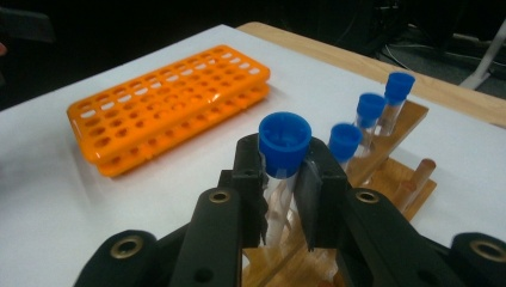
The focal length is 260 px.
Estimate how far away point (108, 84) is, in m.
0.46
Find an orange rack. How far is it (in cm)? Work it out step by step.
Pixel: (142, 116)
Edges: (79, 145), (268, 68)
Apparent size = √((268 − 79)² + (145 − 68)²) = 204 px
Physical size ≈ 24.2 cm
Depth = focal length × physical size ÷ apparent size = 260 × 24.2 ÷ 204 = 30.8 cm
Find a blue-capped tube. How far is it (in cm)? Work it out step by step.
Pixel: (401, 80)
Edges: (377, 134), (404, 73)
Apparent size = √((404 − 377)² + (134 − 73)²) = 67 px
Physical size ≈ 4.6 cm
Depth = focal length × physical size ÷ apparent size = 260 × 4.6 ÷ 67 = 17.9 cm
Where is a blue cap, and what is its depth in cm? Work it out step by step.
Pixel: (283, 128)
Edges: (285, 113), (285, 177)
Apparent size = 177 − 113 = 64 px
Physical size ≈ 1.9 cm
Depth = focal length × physical size ÷ apparent size = 260 × 1.9 ÷ 64 = 7.7 cm
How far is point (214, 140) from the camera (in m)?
0.33
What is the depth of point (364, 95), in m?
0.17
